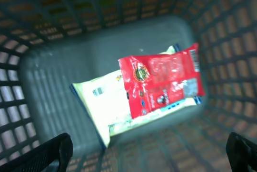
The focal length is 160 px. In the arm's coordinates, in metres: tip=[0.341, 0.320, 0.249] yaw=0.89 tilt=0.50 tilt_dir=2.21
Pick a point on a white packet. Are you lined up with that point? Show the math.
White packet: pixel (104, 103)
Where the gripper would land: (134, 107)
Error right in the image ≈ -0.055 m
Error up in the image ≈ 0.007 m
Image right, in the arm's axes = (cos(yaw), sin(yaw)) = (cos(0.89), sin(0.89)) = (0.629, 0.777)
Image up, in the arm's axes = (-sin(yaw), cos(yaw)) = (-0.777, 0.629)
Move = error right × image right + error up × image up = -0.055 × (0.629, 0.777) + 0.007 × (-0.777, 0.629) = (-0.040, -0.038) m
Goal = tip + move = (0.341, 0.320) + (-0.040, -0.038) = (0.301, 0.282) m
Length of the move = √((-0.040)² + (-0.038)²) = 0.055 m
Lined up (within 0.02 m)? 0.055 ≥ 0.02, so no
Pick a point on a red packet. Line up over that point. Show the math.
Red packet: pixel (161, 78)
Where the gripper would land: (134, 107)
Error right in the image ≈ 0.047 m
Error up in the image ≈ 0.053 m
Image right, in the arm's axes = (cos(yaw), sin(yaw)) = (cos(0.89), sin(0.89)) = (0.629, 0.777)
Image up, in the arm's axes = (-sin(yaw), cos(yaw)) = (-0.777, 0.629)
Move = error right × image right + error up × image up = 0.047 × (0.629, 0.777) + 0.053 × (-0.777, 0.629) = (-0.012, 0.070) m
Goal = tip + move = (0.341, 0.320) + (-0.012, 0.070) = (0.329, 0.390) m
Length of the move = √((-0.012)² + 0.070²) = 0.071 m
Lined up already (within 0.02 m)? 0.071 ≥ 0.02, so no
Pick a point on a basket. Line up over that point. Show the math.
Basket: pixel (245, 72)
Where the gripper would land: (134, 107)
Error right in the image ≈ 0.161 m
Error up in the image ≈ 0.061 m
Image right, in the arm's axes = (cos(yaw), sin(yaw)) = (cos(0.89), sin(0.89)) = (0.629, 0.777)
Image up, in the arm's axes = (-sin(yaw), cos(yaw)) = (-0.777, 0.629)
Move = error right × image right + error up × image up = 0.161 × (0.629, 0.777) + 0.061 × (-0.777, 0.629) = (0.054, 0.163) m
Goal = tip + move = (0.341, 0.320) + (0.054, 0.163) = (0.395, 0.483) m
Length of the move = √(0.054² + 0.163²) = 0.172 m
Lined up already (within 0.02 m)? 0.172 ≥ 0.02, so no
